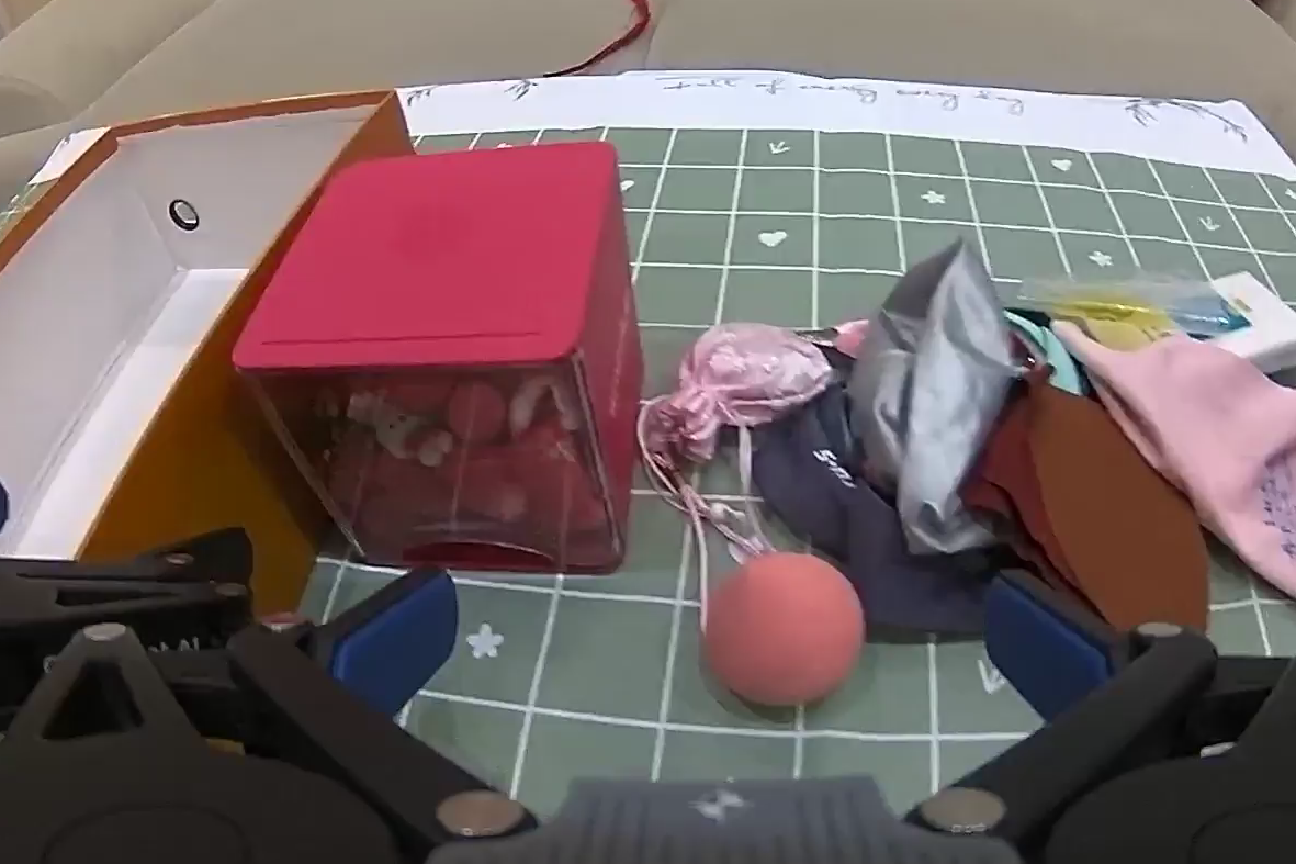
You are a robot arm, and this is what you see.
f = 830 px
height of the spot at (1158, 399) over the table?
1.5 inches

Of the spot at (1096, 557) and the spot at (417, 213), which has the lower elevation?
the spot at (1096, 557)

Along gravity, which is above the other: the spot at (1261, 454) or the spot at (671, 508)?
the spot at (1261, 454)

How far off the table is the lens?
10.6 inches

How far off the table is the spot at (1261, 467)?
0.9 inches

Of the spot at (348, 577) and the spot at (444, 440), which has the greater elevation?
the spot at (444, 440)

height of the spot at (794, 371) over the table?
1.3 inches

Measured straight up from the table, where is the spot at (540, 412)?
3.4 inches

